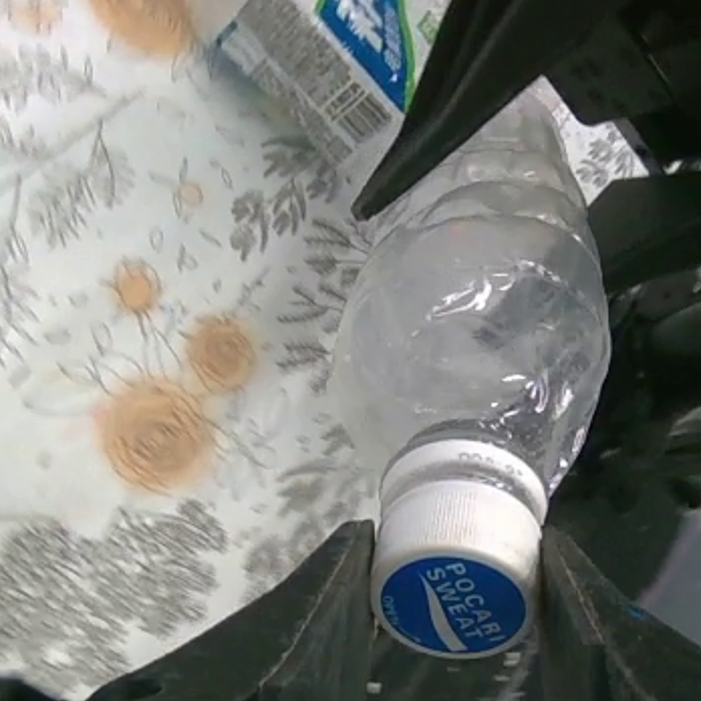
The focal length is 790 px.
Q1. Is the breadth of the white cap at <464, 504> smaller than 6 cm?
A1. Yep.

Q2. Could you estimate how far the bottle at <472, 341> is from the camera? Answer in cm.
A2. 15.8 cm.

Q3. Can you tell how far the white cap at <464, 504> is from the camera? Answer in cm.
A3. 13.1 cm.

Q4. how far the white cap at <464, 504> from the bottle at <472, 341>
Answer in cm.
A4. 4.1 cm.

